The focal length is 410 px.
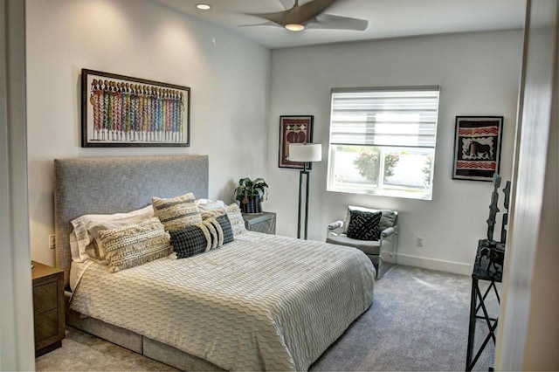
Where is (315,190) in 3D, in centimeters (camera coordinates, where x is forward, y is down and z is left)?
(580, 7, -51)

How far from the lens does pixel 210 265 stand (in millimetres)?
3240

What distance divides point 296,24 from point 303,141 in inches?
95.7

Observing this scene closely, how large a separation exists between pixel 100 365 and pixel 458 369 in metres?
2.44

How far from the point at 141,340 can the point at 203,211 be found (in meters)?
1.48

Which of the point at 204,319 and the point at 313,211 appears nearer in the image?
the point at 204,319

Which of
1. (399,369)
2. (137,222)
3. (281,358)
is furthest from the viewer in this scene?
(137,222)

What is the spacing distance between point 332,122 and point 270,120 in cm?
99

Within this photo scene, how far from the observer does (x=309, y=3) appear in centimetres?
324

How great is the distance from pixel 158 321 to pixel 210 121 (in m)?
2.80

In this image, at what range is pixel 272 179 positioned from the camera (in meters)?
6.13

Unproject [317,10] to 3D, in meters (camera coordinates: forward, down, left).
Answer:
(3.33, -1.43, -0.31)

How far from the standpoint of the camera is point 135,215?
144 inches

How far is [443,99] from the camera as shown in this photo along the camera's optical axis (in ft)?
16.1

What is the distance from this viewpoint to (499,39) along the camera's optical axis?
4.57m

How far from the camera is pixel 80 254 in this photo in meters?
3.26

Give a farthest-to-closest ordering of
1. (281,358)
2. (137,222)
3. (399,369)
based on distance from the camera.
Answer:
(137,222)
(399,369)
(281,358)

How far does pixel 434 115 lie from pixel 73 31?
3966mm

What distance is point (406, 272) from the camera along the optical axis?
16.3 feet

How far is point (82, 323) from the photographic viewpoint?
317cm

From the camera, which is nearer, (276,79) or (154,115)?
(154,115)

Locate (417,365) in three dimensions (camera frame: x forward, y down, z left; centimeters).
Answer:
(286, 126, -97)

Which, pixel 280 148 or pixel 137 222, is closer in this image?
pixel 137 222
